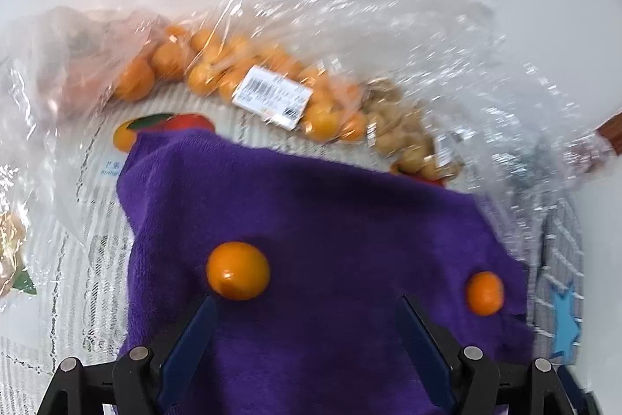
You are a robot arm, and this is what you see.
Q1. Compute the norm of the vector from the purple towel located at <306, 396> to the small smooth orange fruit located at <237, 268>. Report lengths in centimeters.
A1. 9.1 cm

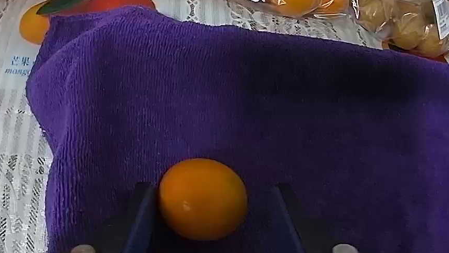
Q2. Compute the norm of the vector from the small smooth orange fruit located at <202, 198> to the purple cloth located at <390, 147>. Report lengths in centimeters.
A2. 12.3 cm

